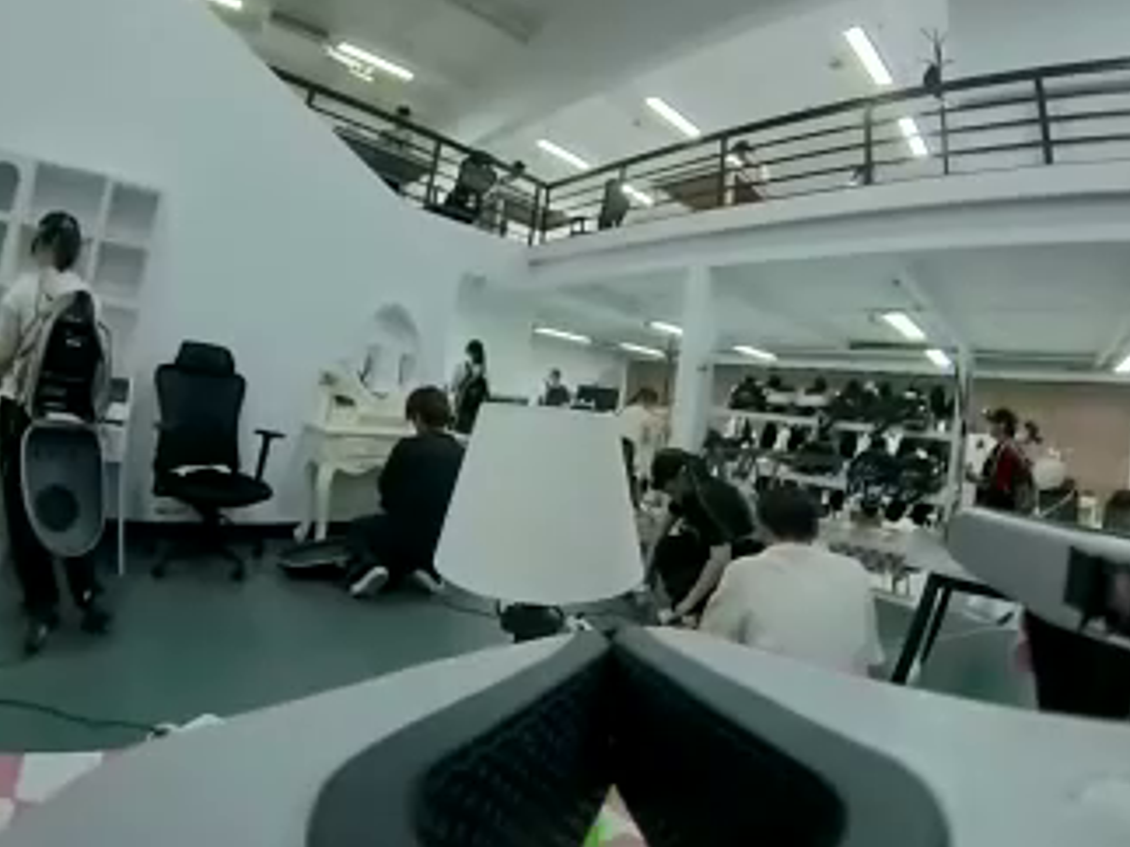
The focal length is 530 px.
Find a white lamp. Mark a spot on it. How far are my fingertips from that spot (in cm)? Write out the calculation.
Where the fingertips would meet: at (644, 610), depth ~ 11.0 cm
White lamp: at (544, 512), depth ~ 46.0 cm
Forward = object depth - fingertip depth = 46.0 - 11.0 = 35.0 cm
Right of the fingertips ~ -6.5 cm
Down from the fingertips ~ 7.7 cm
Distance = sqrt(forward**2 + right**2 + down**2) = sqrt(35.0**2 + (-6.5)**2 + 7.7**2) = 36.4 cm
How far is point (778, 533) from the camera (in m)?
1.459
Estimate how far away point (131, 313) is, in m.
2.157
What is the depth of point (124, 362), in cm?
214.5
